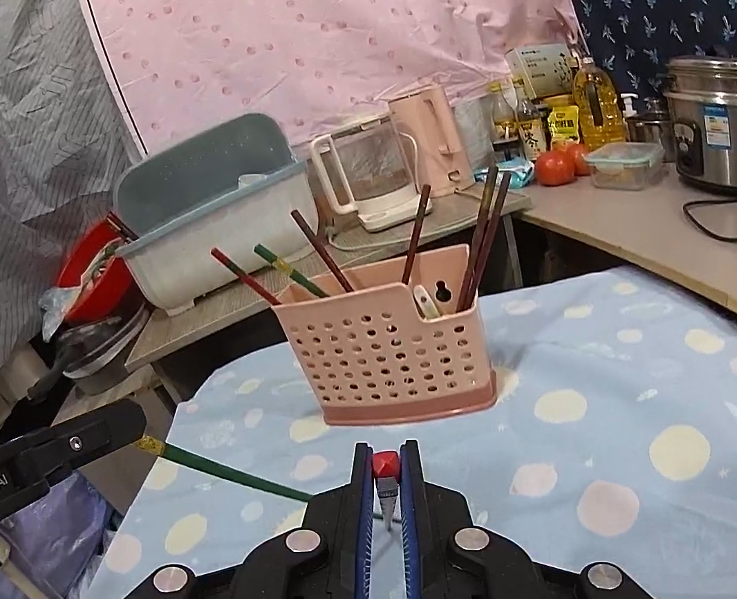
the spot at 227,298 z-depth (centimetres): 77.8
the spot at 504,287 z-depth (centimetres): 91.7
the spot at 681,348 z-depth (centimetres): 35.7
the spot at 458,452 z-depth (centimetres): 34.9
